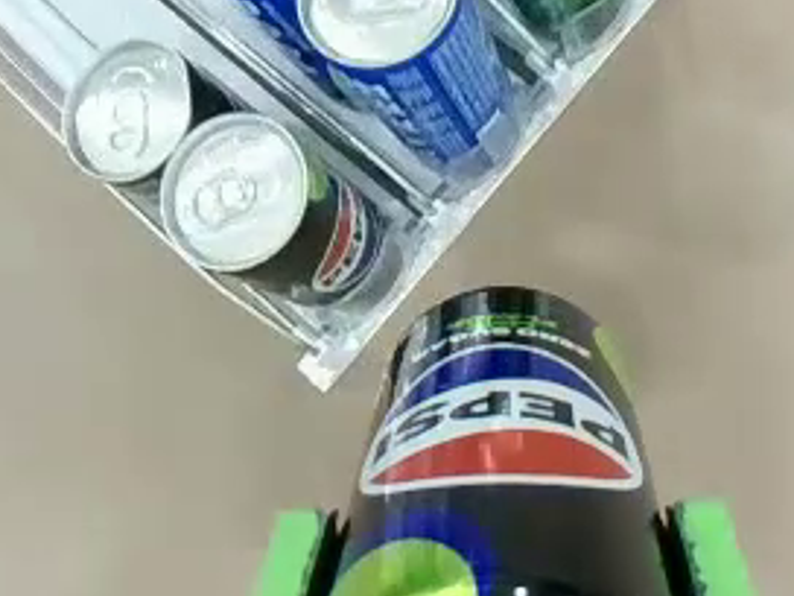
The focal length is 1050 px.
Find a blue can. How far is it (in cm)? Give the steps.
Location: (389, 10)
Edge pixels: (339, 83), (479, 17)
Size in pixels = √((479 - 339)² + (83 - 17)²) = 155 px
Actual size ≈ 4.9 cm
Depth = focal length · actual size / size in pixels = 1050 · 4.9 / 155 = 33.2 cm
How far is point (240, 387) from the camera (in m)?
0.45
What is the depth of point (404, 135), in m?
0.38
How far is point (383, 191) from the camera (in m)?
0.45
